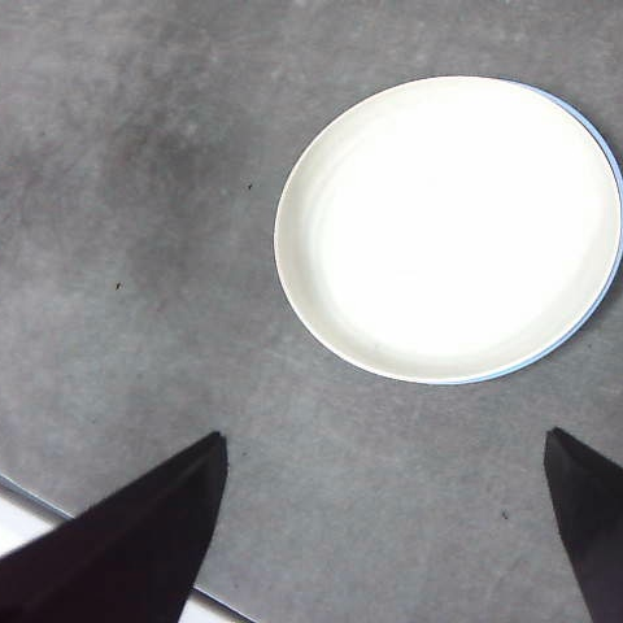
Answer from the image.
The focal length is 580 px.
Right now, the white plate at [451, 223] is 26.9 centimetres from the gripper tips.
